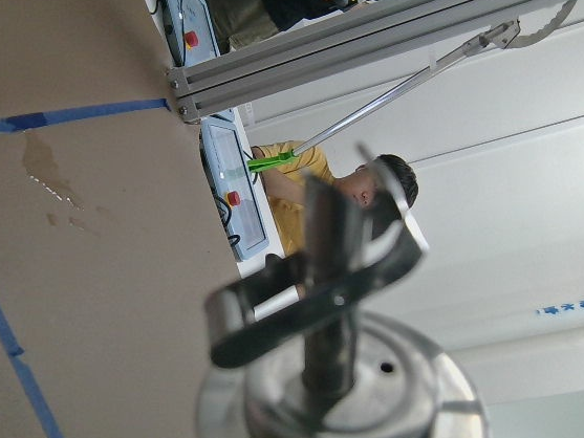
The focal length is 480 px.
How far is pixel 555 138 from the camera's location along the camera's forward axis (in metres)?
2.440

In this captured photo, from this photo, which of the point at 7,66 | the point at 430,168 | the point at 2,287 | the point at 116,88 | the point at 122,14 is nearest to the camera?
the point at 2,287

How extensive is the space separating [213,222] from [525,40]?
461mm

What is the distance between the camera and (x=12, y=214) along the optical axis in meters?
0.300

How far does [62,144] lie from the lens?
367 mm

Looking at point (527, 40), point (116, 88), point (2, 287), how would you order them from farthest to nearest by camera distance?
point (527, 40) > point (116, 88) > point (2, 287)

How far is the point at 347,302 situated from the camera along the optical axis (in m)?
0.158

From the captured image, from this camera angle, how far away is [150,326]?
1.389 ft

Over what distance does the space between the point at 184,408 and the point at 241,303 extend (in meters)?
0.317

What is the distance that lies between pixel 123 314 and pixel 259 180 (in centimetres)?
96.2

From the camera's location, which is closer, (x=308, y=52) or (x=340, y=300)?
(x=340, y=300)

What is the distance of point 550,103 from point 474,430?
2592 mm

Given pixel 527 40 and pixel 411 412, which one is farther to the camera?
pixel 527 40

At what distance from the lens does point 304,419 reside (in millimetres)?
169

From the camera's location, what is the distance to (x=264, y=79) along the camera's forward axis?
575 millimetres

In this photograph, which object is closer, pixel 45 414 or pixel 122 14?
pixel 45 414

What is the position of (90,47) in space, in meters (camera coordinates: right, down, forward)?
(-0.185, -0.158, 0.443)

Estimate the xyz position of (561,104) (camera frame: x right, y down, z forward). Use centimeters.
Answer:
(130.5, -55.6, 239.2)

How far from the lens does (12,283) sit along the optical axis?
28.6 cm

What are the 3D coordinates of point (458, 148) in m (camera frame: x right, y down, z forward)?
(0.845, -0.359, 2.492)

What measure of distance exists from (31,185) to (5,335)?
0.341ft

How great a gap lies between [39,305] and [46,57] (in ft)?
0.649

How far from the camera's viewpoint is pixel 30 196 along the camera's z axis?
31.9cm
